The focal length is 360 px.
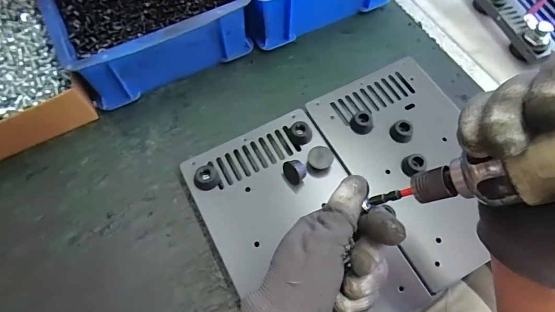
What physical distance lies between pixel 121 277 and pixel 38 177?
0.500 feet

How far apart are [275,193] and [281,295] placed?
0.501 feet

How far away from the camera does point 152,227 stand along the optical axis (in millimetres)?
362

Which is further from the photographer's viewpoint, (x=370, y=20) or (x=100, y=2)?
(x=370, y=20)

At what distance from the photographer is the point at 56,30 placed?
37.0cm

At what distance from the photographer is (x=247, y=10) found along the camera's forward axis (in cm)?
43.5

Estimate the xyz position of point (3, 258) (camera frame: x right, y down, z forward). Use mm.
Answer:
(-265, 99, 348)

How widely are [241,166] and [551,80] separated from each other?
0.910 feet

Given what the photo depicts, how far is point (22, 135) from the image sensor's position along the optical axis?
0.377 m

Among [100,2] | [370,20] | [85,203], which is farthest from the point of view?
[370,20]

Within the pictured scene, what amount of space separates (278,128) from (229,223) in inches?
4.56

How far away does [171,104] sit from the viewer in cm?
42.7

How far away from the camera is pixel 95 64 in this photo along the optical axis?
0.362 meters

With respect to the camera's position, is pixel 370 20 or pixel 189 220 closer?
pixel 189 220

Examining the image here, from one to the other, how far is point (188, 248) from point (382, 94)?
0.886ft

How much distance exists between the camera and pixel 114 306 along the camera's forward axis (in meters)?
0.332

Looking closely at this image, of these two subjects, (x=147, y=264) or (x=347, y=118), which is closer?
(x=147, y=264)

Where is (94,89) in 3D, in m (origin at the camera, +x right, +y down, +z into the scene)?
(-0.199, -0.073, 0.393)

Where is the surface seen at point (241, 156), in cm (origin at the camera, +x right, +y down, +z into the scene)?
(-3.9, 0.0, 38.2)

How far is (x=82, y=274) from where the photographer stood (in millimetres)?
345

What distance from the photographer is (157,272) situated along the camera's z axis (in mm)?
344

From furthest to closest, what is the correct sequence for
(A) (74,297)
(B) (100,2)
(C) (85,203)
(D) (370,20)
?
1. (D) (370,20)
2. (B) (100,2)
3. (C) (85,203)
4. (A) (74,297)
